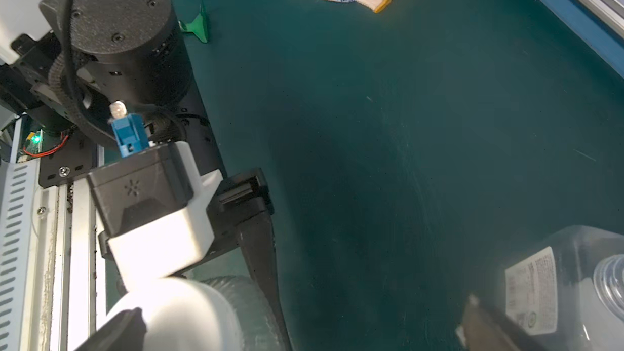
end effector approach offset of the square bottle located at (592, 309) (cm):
9.0
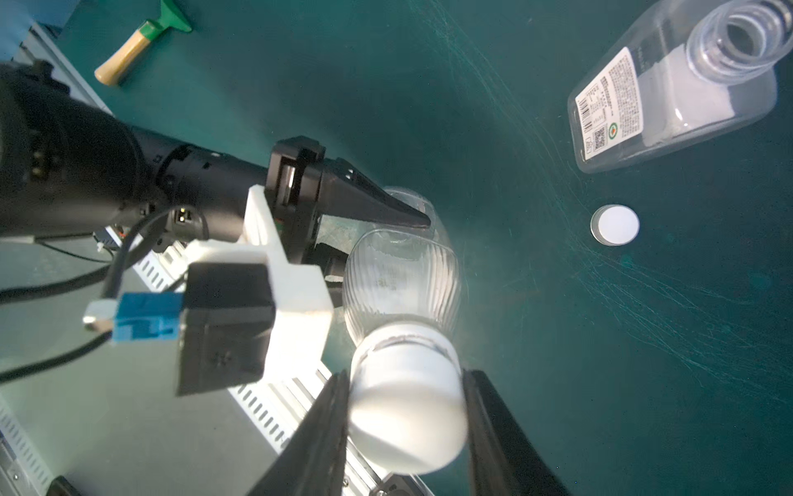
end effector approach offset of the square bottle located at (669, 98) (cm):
12.9
